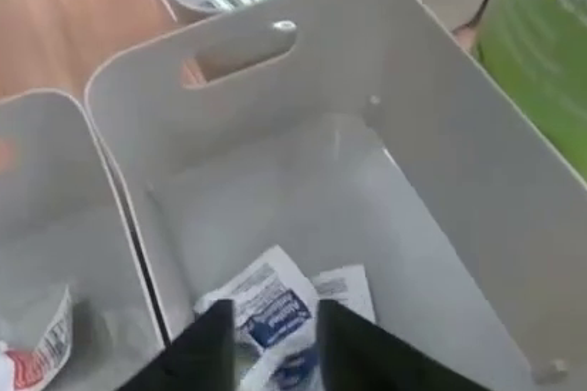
* **the blue label at pixel column 283, row 314 actual length:** 2.6 centimeters
* **width of the blue label at pixel column 283, row 314:** 1.5 centimeters
* **the blue label at pixel column 283, row 314 observed depth:** 19.7 centimeters
